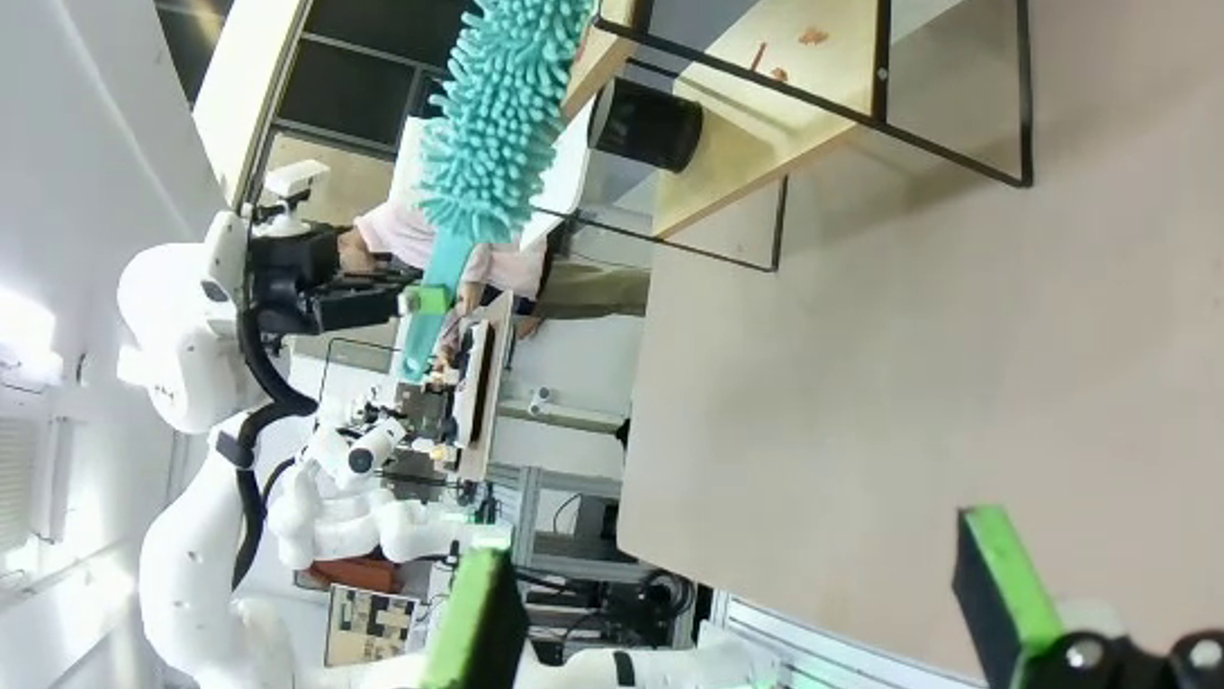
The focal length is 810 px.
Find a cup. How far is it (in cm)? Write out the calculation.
Pixel: (651, 127)
Edge pixels: (635, 160), (656, 89)
Span in pixels = √((656 - 635)² + (160 - 89)²) = 74 px
Physical span ≈ 7.7 cm
Depth = focal length × physical span / span in pixels = 810 × 7.7 / 74 = 84.3 cm
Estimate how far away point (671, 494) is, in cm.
107.7
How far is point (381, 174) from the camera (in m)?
5.62
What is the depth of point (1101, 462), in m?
0.48
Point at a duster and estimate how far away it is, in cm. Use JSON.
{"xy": [505, 109], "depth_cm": 58.6}
